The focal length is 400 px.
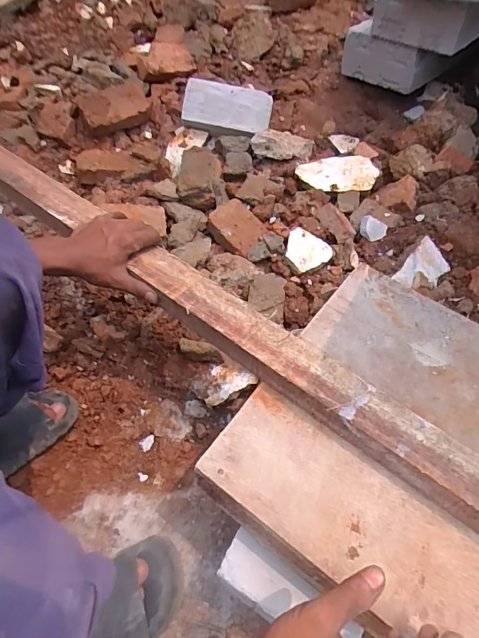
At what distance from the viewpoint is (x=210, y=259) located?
2.537 feet

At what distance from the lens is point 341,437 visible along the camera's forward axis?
0.46 meters

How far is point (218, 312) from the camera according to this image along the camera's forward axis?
0.52 m

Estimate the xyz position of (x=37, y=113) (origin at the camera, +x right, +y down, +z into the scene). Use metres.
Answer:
(-0.497, -0.505, 0.990)

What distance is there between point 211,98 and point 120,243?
0.56m

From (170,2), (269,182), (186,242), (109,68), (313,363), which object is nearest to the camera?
(313,363)

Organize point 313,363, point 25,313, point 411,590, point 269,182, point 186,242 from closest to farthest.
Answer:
point 25,313 < point 411,590 < point 313,363 < point 186,242 < point 269,182

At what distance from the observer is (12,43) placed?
117.1cm

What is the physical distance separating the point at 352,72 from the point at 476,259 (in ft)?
2.08

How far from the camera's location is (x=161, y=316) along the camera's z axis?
71.8cm

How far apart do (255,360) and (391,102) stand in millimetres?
867

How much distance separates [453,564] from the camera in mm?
392

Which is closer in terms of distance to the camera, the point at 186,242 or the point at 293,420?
the point at 293,420

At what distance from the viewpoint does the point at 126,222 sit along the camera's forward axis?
1.867 feet

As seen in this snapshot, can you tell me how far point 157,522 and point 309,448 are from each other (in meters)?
0.26

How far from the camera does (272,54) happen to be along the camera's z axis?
115.2cm

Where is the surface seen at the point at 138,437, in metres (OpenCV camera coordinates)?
(-0.164, 0.193, 0.655)

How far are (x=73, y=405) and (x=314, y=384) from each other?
1.364 feet

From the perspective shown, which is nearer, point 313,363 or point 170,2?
point 313,363

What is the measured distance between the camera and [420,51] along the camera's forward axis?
35.17 inches

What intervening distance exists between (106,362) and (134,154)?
0.53 metres

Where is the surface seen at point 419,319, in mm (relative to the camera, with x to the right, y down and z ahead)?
(257, 0, 575)
